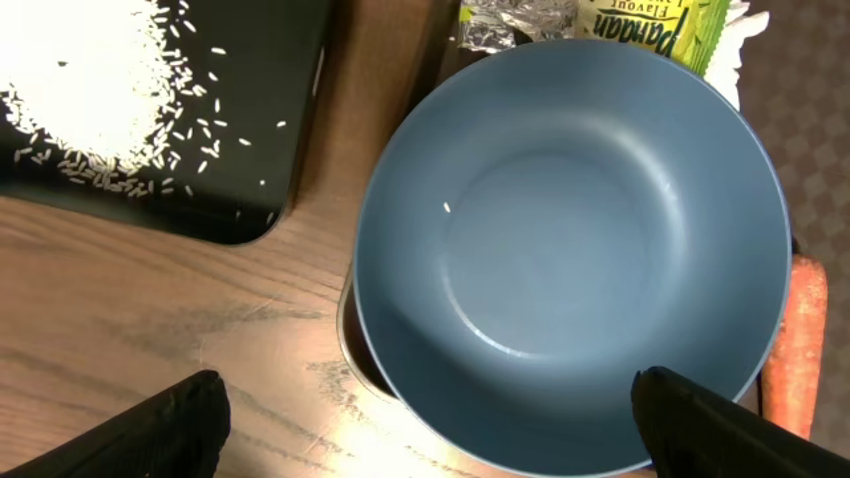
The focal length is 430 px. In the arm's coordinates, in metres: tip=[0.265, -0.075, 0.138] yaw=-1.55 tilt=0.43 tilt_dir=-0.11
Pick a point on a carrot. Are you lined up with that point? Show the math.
Carrot: at (792, 367)
Spot straight below the gripper: (411, 295)
Gap right in the picture: about 0.206 m
Gap up in the picture: about -0.037 m
Picture right, in the arm's axes = (cos(yaw), sin(yaw)) = (cos(-1.55), sin(-1.55)) = (0.021, -1.000)
Picture up, in the arm's axes = (-sin(yaw), cos(yaw)) = (1.000, 0.021)
Move = gap right * picture right + gap up * picture up = 0.206 * (0.021, -1.000) + (-0.037) * (1.000, 0.021) = (-0.033, -0.207) m
Target = tip + move = (0.265, -0.075) + (-0.033, -0.207) = (0.232, -0.282) m
Distance to move = sqrt((-0.033)^2 + (-0.207)^2) = 0.210 m
Lined up (within 0.02 m)? 0.210 >= 0.02, so no
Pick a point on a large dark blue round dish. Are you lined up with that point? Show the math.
Large dark blue round dish: at (574, 251)
Spot straight below the gripper: (411, 295)
Gap right in the picture: about 0.092 m
Gap up in the picture: about 0.023 m
Picture right, in the arm's axes = (cos(yaw), sin(yaw)) = (cos(-1.55), sin(-1.55)) = (0.021, -1.000)
Picture up, in the arm's axes = (-sin(yaw), cos(yaw)) = (1.000, 0.021)
Move = gap right * picture right + gap up * picture up = 0.092 * (0.021, -1.000) + 0.023 * (1.000, 0.021) = (0.025, -0.092) m
Target = tip + move = (0.265, -0.075) + (0.025, -0.092) = (0.290, -0.167) m
Distance to move = sqrt(0.025^2 + (-0.092)^2) = 0.095 m
Lined up (within 0.02 m)? 0.095 >= 0.02, so no
